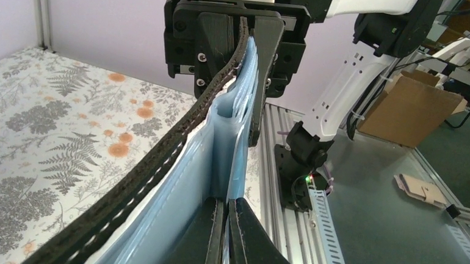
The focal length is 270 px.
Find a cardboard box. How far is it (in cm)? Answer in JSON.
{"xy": [413, 105], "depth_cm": 84.0}
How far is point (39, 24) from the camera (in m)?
0.774
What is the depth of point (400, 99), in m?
0.829
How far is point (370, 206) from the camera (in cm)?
64.0
